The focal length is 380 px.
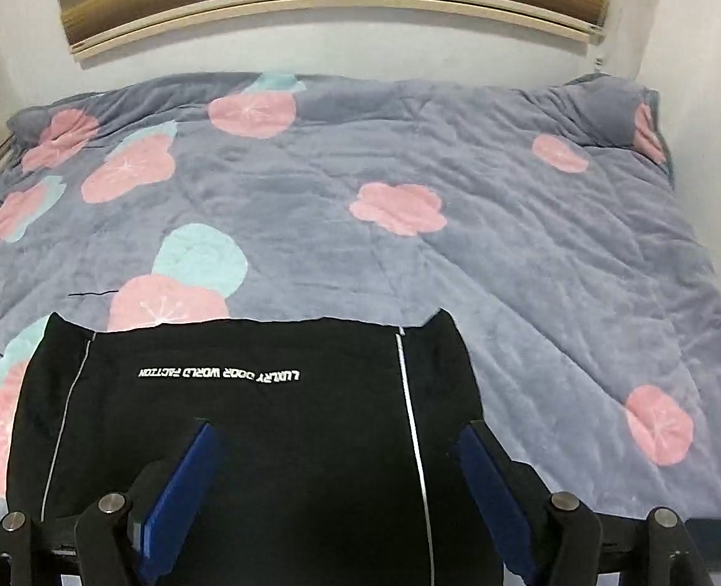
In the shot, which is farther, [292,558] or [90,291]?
[90,291]

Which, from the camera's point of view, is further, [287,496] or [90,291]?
[90,291]

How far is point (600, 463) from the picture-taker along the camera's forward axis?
0.370 m

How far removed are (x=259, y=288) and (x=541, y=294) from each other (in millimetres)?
414

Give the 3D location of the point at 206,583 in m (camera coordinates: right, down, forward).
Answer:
(-0.134, 0.253, 0.245)

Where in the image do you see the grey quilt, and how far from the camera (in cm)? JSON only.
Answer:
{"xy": [530, 281], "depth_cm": 54.1}

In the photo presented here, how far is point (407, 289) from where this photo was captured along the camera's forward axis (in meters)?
0.536

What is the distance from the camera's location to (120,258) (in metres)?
0.560

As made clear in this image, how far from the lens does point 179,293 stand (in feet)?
1.728

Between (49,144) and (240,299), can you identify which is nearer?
(240,299)

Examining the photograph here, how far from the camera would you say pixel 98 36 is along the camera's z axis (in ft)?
2.242

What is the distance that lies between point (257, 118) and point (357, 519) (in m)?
0.815

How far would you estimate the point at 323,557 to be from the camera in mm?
267

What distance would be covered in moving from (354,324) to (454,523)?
235mm

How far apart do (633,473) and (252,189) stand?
74.7 centimetres

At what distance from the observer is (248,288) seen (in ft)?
1.755

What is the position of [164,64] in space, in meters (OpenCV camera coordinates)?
(-0.528, -0.649, 0.824)

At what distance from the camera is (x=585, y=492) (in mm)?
351
